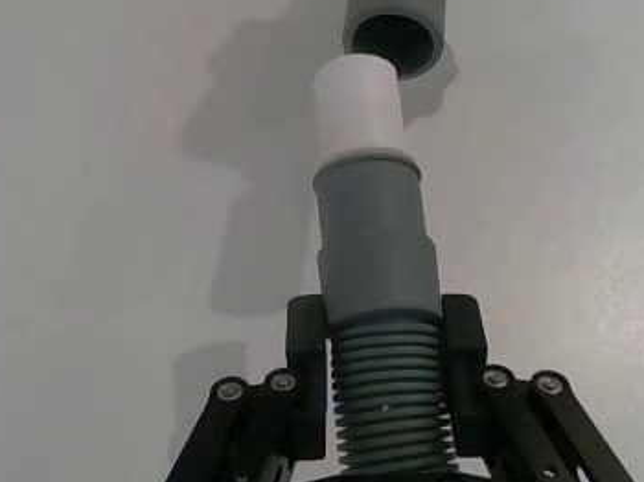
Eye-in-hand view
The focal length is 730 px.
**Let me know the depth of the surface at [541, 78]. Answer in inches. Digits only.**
12.9

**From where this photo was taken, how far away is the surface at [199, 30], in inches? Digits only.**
13.2

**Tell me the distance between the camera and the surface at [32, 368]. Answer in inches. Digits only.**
10.0

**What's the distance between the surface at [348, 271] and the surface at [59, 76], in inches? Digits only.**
8.0

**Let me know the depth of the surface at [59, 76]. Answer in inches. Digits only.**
12.3

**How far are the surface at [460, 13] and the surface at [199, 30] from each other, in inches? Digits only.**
4.9

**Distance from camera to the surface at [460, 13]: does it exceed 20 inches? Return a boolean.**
false

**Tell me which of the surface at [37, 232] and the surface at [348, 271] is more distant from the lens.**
surface at [37, 232]

